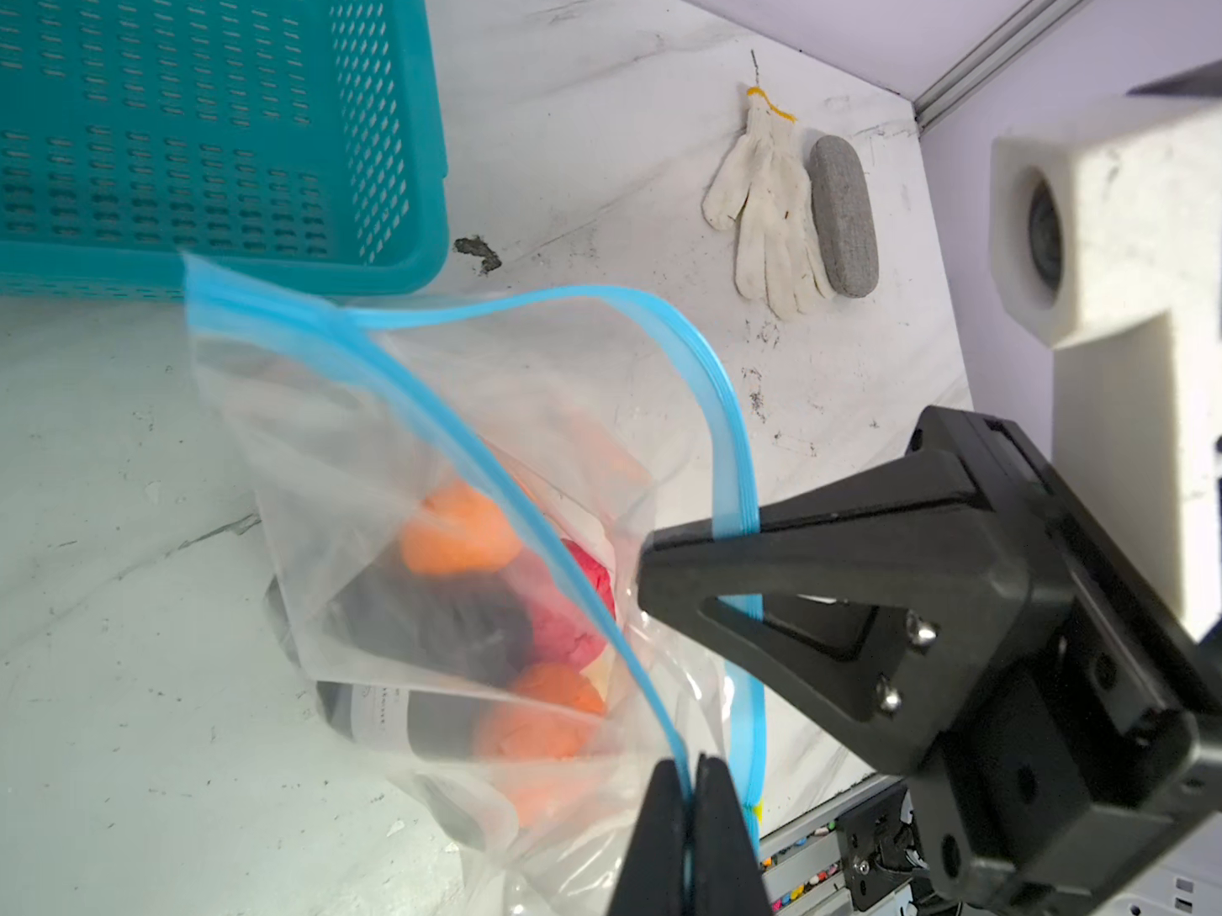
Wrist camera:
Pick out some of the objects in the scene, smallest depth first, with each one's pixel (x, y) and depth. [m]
1. black cylindrical object: [1044, 236], 0.098 m
2. white cotton glove: [764, 180], 0.548 m

